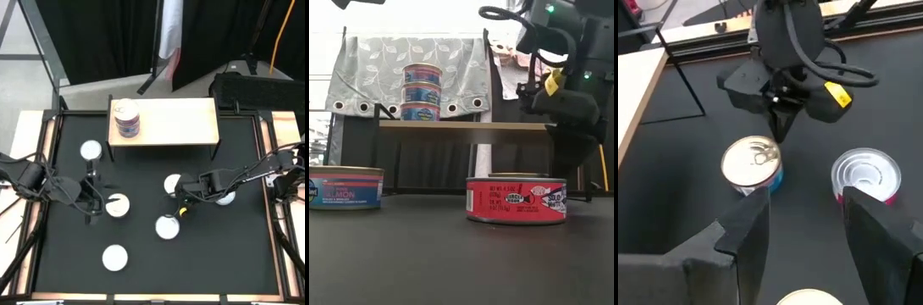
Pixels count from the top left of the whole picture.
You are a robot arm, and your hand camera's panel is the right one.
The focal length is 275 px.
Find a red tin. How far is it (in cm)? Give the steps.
Location: (866, 176)
Endpoints: (831, 175), (901, 175)
Span in pixels = 901 - 831 = 70 px
True span ≈ 9.0 cm
Distance from the camera = focal length * true span / span in pixels = 275 * 9.0 / 70 = 35.4 cm
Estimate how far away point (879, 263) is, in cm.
7.5
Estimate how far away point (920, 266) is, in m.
0.06
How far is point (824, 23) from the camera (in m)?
0.65
